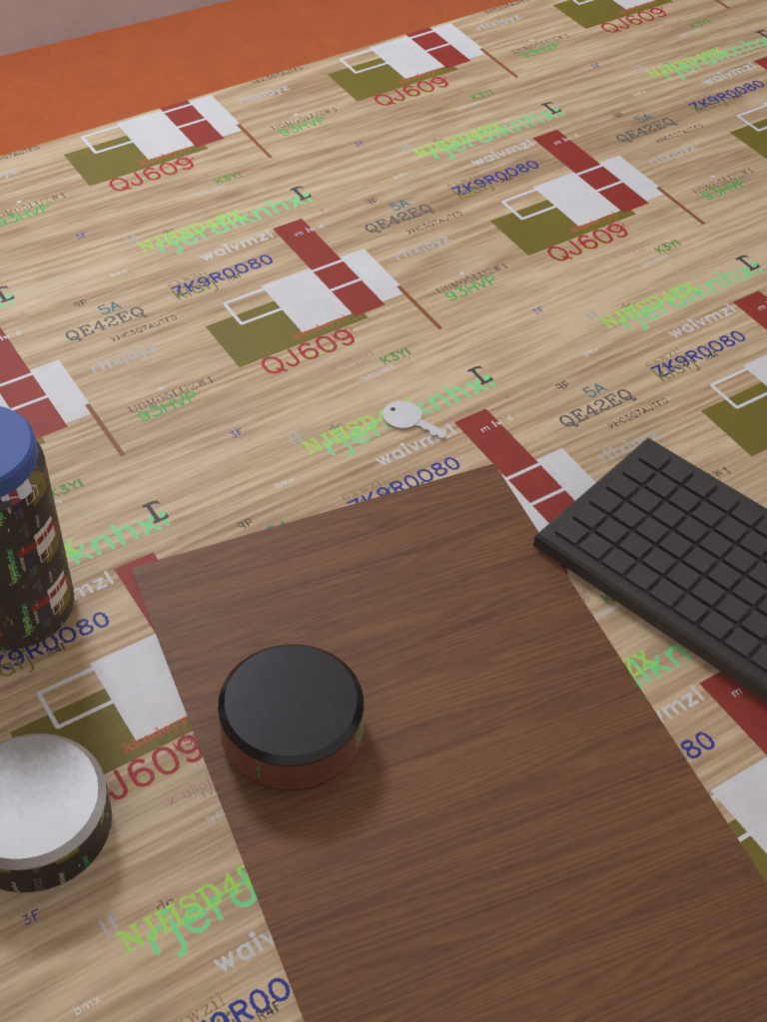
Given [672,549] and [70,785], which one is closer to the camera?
[70,785]

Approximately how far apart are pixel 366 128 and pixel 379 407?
0.37 m

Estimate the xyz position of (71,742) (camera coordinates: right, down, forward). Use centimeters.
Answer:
(-17.7, 13.1, 78.9)

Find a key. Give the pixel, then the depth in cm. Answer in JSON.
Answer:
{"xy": [408, 418], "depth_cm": 101.7}

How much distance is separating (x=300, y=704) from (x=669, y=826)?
22.3 centimetres

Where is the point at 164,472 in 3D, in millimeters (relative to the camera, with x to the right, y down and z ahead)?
(-154, -27, 978)

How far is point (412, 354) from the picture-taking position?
106.8cm

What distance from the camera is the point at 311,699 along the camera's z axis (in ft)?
2.65

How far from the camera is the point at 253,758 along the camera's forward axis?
2.581 ft

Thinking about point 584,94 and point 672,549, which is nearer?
point 672,549

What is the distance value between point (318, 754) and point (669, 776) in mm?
209

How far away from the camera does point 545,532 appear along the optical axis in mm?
929

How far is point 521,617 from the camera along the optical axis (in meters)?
0.90

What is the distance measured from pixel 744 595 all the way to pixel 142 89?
7.549ft

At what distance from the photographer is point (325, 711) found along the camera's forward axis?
804mm

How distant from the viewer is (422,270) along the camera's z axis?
113.8 cm

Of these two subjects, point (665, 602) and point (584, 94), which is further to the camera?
point (584, 94)

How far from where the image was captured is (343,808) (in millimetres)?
801
